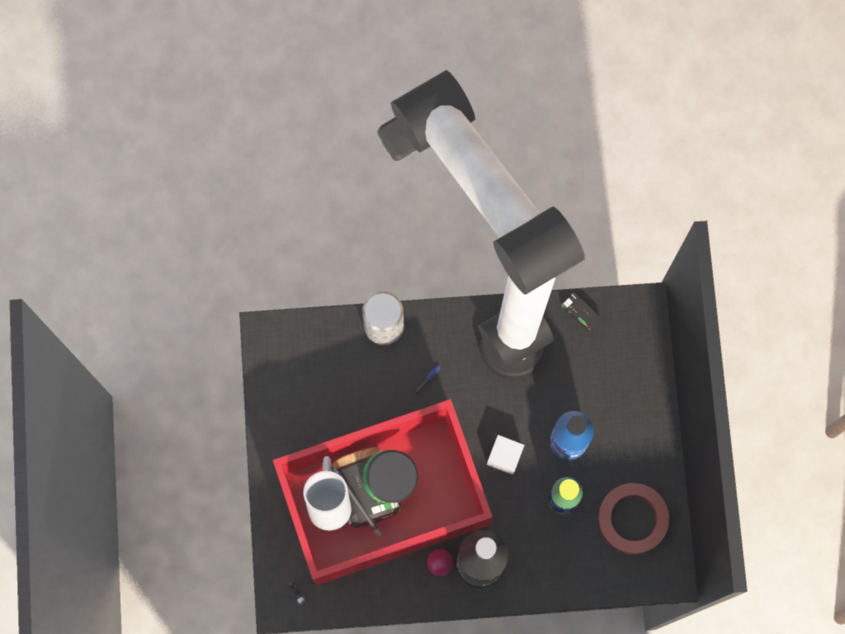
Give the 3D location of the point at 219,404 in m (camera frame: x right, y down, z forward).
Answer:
(-0.421, 0.182, 3.919)

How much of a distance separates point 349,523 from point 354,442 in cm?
13.1

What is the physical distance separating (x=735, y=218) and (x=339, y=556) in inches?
53.13

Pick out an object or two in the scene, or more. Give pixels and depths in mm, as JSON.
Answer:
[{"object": "bottle", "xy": [571, 435], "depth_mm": 2991}, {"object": "ball", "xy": [440, 562], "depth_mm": 3058}]

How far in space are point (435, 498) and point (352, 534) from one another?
14.8cm

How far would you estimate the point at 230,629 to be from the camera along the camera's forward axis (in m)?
3.82

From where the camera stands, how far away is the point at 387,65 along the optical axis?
4.08 m

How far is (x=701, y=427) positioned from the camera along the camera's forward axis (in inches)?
115.18

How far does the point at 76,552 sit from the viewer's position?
3.36 metres

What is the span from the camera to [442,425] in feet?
10.32

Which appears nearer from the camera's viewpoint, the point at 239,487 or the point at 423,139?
the point at 423,139

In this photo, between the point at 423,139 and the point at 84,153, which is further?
the point at 84,153

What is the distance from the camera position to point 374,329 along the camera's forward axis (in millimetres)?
3065

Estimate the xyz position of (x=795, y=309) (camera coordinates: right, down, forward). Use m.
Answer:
(0.782, -0.016, 3.964)

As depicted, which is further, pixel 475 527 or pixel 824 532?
pixel 824 532

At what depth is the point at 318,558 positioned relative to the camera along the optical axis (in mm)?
3099

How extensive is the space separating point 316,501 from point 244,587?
0.86 m

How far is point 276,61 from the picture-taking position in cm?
407.9
